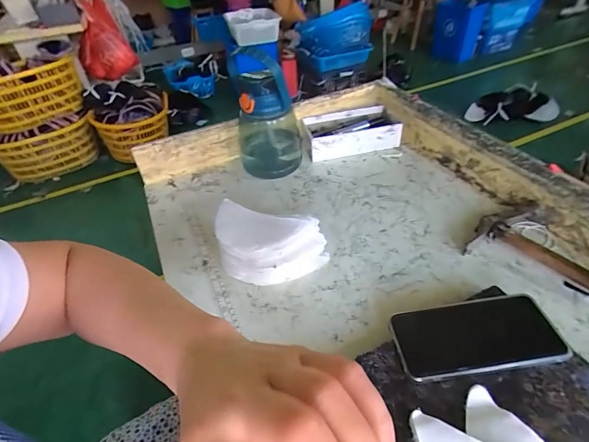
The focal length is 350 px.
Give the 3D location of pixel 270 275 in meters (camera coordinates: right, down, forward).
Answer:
(-0.032, 0.071, 0.460)

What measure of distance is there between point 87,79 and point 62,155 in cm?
63.8

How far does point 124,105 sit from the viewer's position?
212.5 centimetres

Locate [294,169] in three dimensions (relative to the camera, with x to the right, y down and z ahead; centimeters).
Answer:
(0.0, -9.7, 66.5)

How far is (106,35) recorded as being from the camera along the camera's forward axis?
2.369 m

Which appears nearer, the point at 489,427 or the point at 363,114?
the point at 489,427

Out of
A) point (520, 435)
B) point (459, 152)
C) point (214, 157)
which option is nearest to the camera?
point (520, 435)

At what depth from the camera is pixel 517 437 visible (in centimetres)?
28.8

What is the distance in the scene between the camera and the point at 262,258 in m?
0.447

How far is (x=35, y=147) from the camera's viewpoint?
2.017m

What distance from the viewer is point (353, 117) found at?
0.749m

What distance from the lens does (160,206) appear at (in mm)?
632

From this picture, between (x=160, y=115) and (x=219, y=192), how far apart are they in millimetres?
1814

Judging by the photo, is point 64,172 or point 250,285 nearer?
point 250,285

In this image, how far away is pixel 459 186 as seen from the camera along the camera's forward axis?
61.0 cm

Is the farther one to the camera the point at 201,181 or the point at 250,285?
the point at 201,181

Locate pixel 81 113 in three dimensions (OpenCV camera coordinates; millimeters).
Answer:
(-1296, -653, 2125)

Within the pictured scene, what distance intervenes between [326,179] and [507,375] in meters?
0.412

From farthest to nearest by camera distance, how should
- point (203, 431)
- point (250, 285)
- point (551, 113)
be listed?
point (551, 113), point (250, 285), point (203, 431)

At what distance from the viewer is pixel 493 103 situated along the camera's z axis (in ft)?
7.253

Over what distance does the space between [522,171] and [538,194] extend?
40mm

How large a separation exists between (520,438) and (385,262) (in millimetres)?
245

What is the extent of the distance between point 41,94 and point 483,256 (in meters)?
2.316
